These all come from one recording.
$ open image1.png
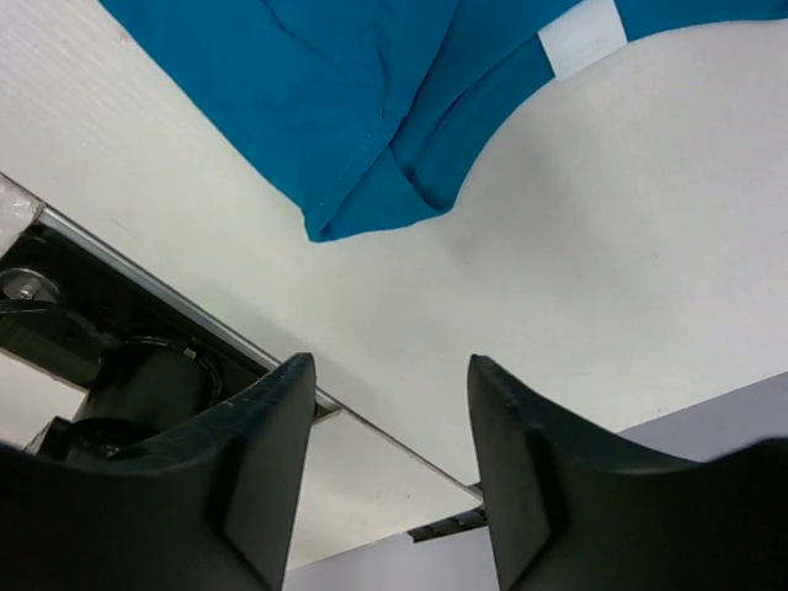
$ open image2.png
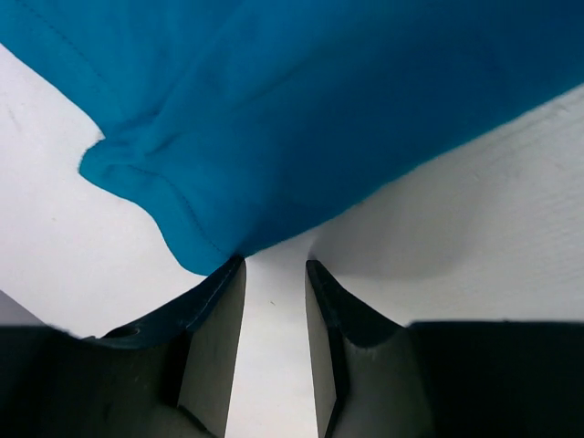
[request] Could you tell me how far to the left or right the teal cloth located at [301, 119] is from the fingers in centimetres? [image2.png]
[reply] 0.9 centimeters right
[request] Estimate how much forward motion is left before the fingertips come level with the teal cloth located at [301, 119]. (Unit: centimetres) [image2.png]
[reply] 1.0 centimeters
